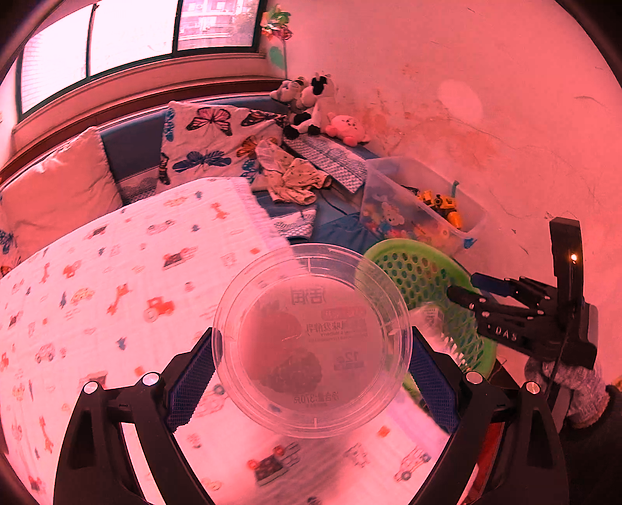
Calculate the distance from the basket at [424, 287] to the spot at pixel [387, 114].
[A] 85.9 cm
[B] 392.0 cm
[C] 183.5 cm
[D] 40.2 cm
[A]
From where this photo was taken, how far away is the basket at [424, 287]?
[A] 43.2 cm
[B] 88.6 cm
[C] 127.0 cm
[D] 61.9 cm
[A]
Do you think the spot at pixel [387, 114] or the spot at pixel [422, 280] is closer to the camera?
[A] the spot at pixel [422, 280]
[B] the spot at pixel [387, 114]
[A]
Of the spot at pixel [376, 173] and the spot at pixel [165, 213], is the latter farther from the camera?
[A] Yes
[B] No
[B]
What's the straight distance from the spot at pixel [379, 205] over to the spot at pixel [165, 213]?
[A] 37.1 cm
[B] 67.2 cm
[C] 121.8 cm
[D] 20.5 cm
[B]
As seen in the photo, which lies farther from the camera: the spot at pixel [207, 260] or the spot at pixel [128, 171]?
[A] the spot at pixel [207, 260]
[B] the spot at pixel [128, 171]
[B]
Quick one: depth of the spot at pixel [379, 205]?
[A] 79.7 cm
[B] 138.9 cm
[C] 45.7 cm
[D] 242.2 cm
[A]
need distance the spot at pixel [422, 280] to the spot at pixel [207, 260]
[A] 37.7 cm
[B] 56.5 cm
[A]
